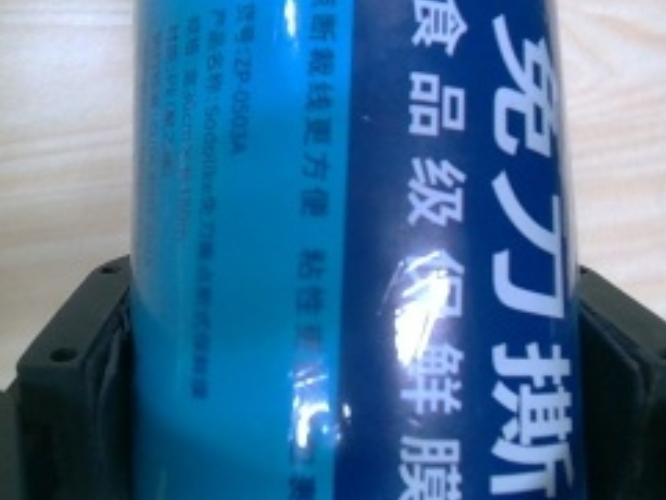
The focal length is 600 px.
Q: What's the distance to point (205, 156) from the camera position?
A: Roughly 66mm.
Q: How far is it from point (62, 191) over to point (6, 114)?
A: Roughly 32mm.
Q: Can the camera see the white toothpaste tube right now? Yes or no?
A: No.
